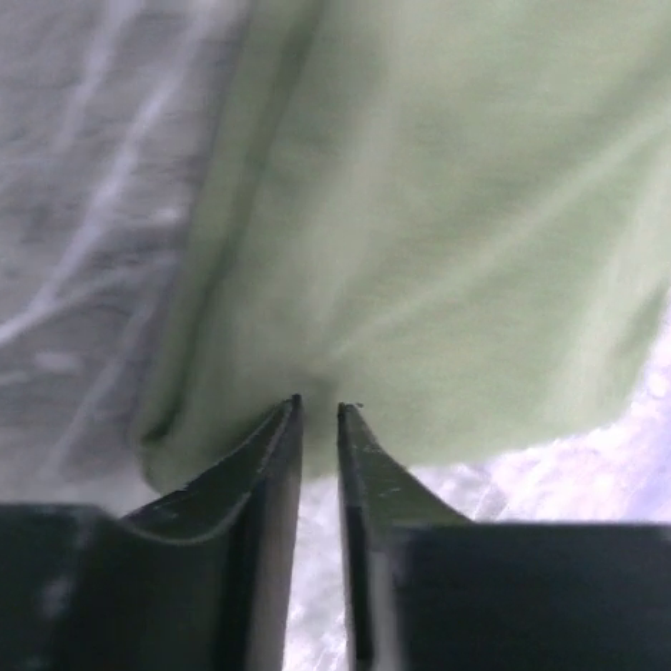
distance from fingertips to the green cloth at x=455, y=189 (cm) = 7.2
